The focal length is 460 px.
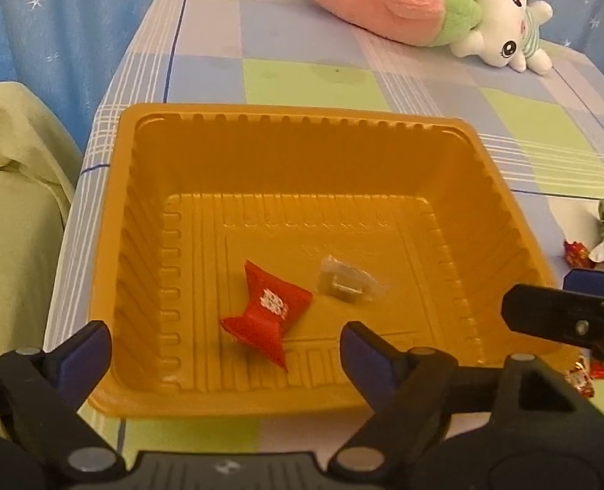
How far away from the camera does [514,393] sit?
8.1cm

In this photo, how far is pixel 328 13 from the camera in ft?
1.903

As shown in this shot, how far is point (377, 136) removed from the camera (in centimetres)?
33.9

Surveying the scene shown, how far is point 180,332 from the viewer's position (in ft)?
0.883

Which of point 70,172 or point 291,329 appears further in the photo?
point 70,172

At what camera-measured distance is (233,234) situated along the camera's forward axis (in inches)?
12.74

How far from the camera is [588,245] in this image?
15.61 inches

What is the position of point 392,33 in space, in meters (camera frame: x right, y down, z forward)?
(0.124, -0.267, 0.537)

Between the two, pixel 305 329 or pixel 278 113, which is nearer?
pixel 305 329

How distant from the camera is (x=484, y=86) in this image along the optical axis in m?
0.535

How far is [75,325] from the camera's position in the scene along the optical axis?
0.845 ft

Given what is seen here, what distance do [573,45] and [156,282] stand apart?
3.084 ft

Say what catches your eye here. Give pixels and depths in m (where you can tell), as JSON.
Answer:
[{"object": "shiny red foil candy", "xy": [267, 312], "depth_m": 0.255}, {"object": "glossy ribbed plastic tray", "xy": [303, 136], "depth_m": 0.327}, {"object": "matt checked cloth", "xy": [300, 81], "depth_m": 0.456}, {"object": "clear crinkly wrapper", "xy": [346, 282]}]

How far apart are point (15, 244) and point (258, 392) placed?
648mm

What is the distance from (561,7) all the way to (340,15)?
52.3 centimetres

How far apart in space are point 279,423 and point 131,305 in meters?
0.107

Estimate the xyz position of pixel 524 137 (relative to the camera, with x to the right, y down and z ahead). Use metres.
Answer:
(0.266, -0.120, 0.482)

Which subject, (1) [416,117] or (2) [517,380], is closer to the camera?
(2) [517,380]
